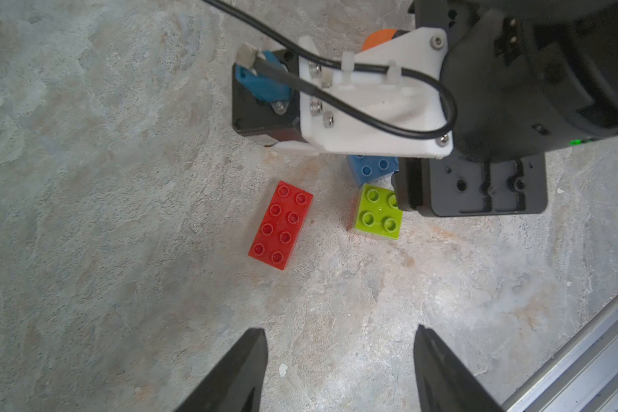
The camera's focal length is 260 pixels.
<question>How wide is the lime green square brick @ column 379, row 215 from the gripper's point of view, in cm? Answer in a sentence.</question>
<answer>It measures about 3.5 cm.</answer>
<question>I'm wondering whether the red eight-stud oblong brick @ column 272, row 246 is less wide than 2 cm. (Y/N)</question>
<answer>N</answer>
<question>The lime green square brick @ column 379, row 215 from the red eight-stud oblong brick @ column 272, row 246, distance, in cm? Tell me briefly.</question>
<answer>8.9 cm or so.</answer>
